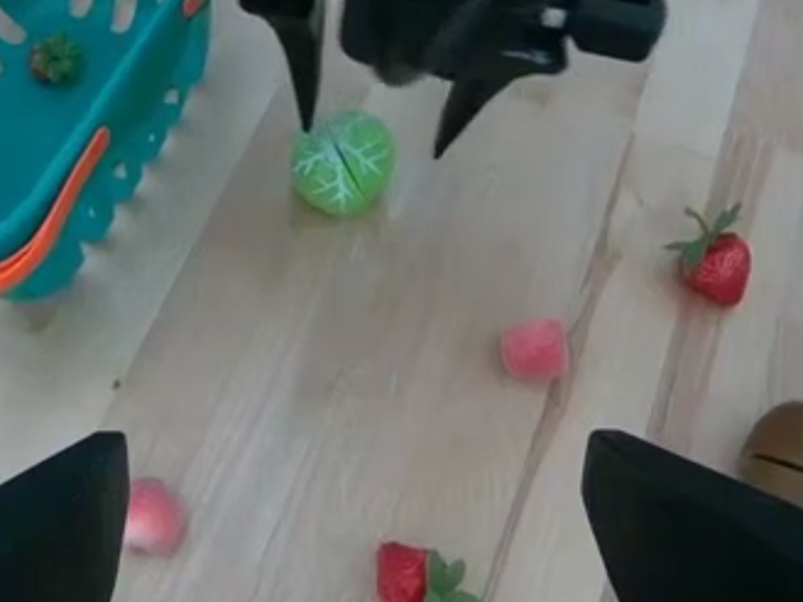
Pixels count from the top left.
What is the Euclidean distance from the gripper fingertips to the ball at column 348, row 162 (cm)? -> Distance is 28.5 centimeters.
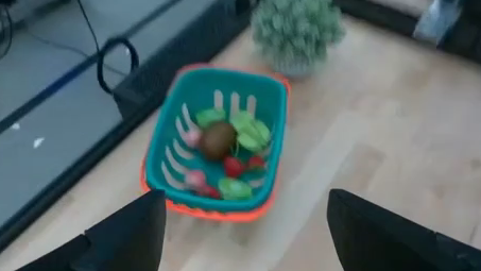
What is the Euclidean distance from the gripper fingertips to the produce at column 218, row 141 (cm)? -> Distance is 38.7 centimeters.
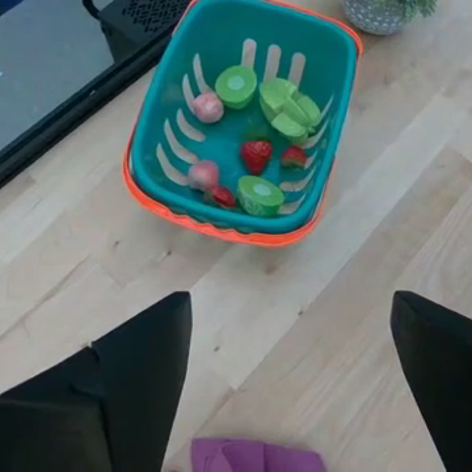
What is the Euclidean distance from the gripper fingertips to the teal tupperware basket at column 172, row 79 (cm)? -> Distance is 32.6 centimeters.
